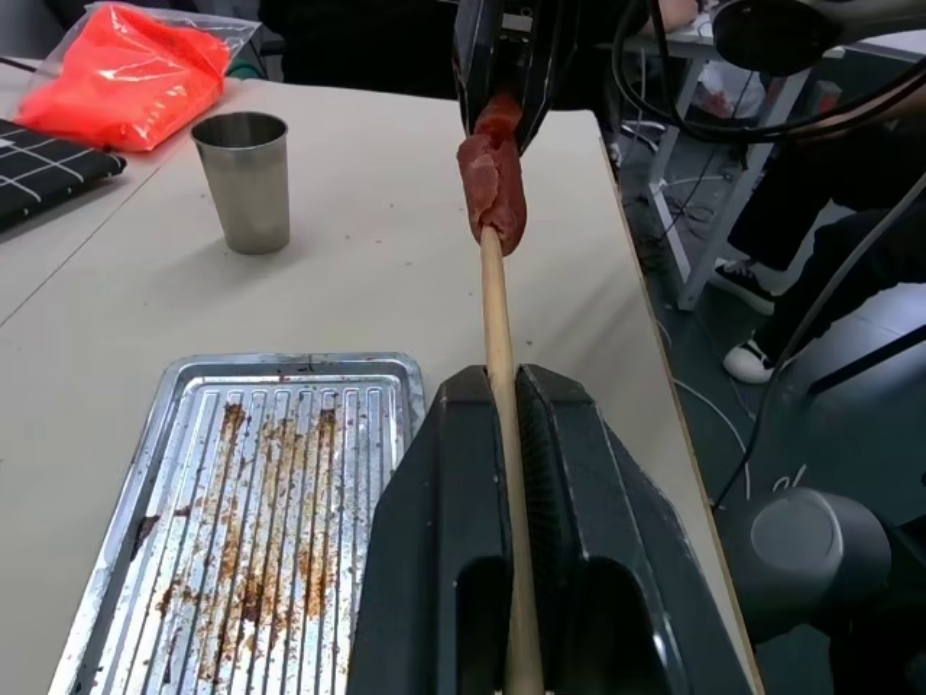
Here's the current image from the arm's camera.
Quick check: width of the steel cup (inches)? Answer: 2.0 in
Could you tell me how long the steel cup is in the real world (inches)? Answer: 3.9 in
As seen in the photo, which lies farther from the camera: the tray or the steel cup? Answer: the steel cup
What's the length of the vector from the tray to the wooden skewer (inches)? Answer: 7.8 in
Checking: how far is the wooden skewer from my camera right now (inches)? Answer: 4.4 in
